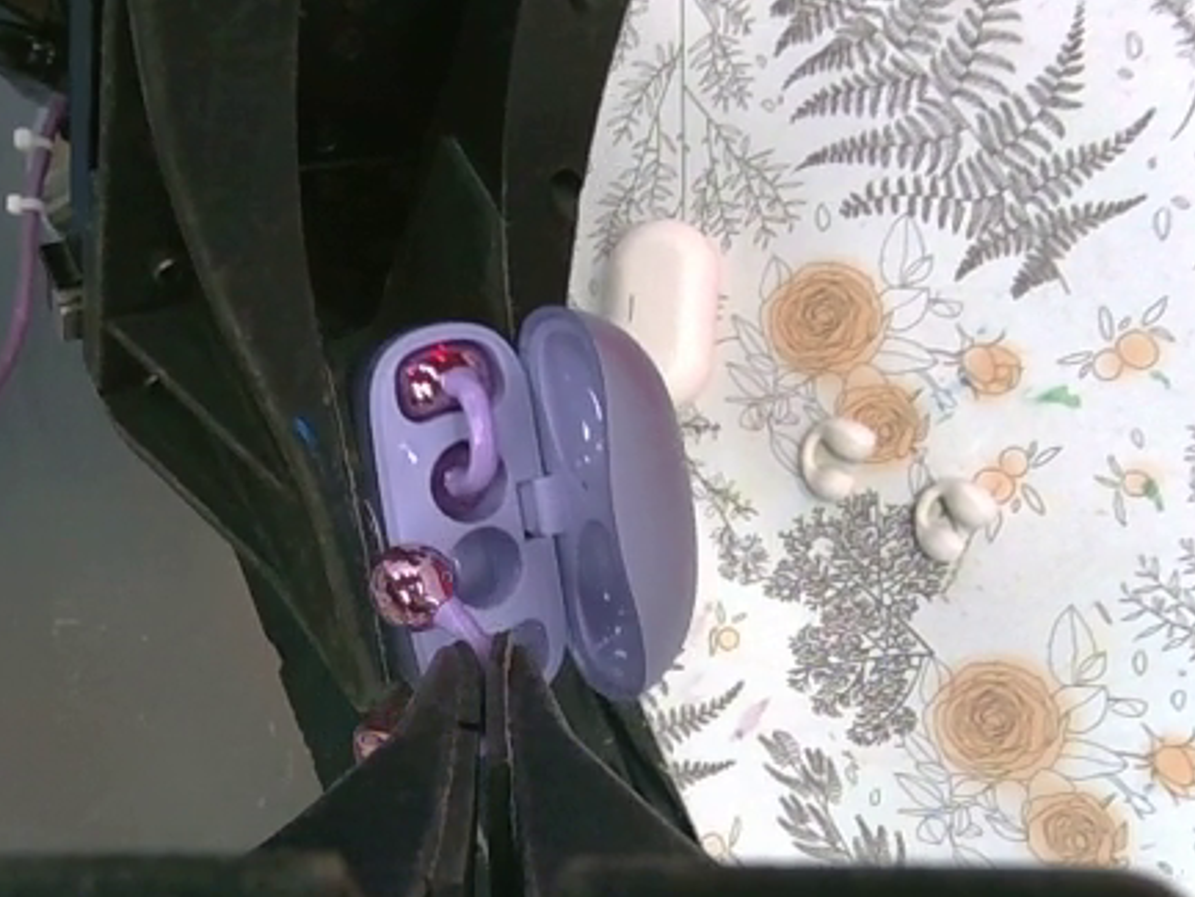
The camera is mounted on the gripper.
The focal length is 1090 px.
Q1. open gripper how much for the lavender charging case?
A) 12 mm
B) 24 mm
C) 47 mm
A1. C

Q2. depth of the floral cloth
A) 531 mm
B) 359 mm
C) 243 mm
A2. B

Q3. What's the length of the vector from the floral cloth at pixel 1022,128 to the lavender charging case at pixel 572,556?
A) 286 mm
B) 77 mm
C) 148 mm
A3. A

